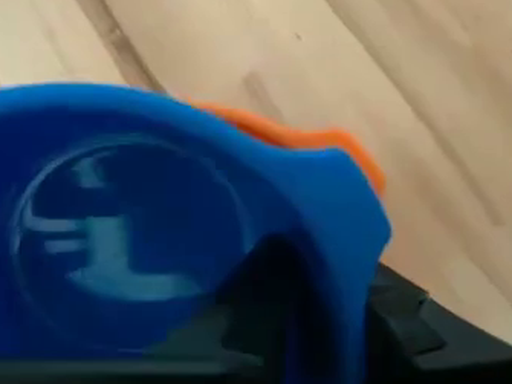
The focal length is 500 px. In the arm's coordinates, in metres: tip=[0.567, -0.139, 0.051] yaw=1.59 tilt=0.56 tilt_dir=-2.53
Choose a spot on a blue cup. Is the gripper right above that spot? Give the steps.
Blue cup: pixel (35, 218)
Going straight down, the gripper lands at: (341, 242)
Error right in the image: about -0.064 m
Error up in the image: about 0.007 m
Image right, in the arm's axes = (cos(yaw), sin(yaw)) = (cos(1.59), sin(1.59)) = (-0.019, 1.000)
Image up, in the arm's axes = (-sin(yaw), cos(yaw)) = (-1.000, -0.019)
Move = error right * image right + error up * image up = -0.064 * (-0.019, 1.000) + 0.007 * (-1.000, -0.019) = (-0.006, -0.064) m
Goal = tip + move = (0.567, -0.139) + (-0.006, -0.064) = (0.561, -0.203) m
Length of the move = sqrt((-0.006)^2 + (-0.064)^2) = 0.064 m
Lined up (within 0.02 m)? 0.064 >= 0.02, so no
